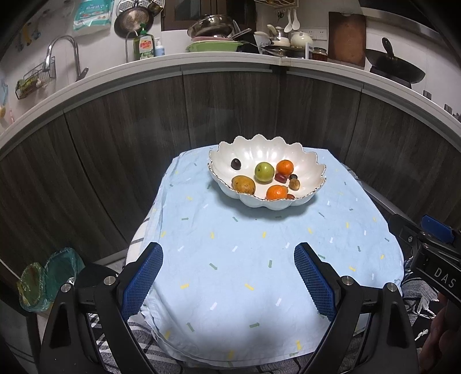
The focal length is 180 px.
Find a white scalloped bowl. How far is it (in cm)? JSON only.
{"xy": [313, 172], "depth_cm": 40.6}
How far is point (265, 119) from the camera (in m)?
0.74
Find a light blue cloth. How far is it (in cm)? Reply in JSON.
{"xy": [259, 259], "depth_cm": 28.2}
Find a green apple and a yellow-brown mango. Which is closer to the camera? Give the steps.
Green apple: at (264, 171), depth ≈ 40.6 cm
Yellow-brown mango: at (243, 184), depth ≈ 36.6 cm
Depths: 36.6 < 40.6
Closer to the camera: yellow-brown mango
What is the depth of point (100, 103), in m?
0.36
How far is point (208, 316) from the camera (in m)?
0.21
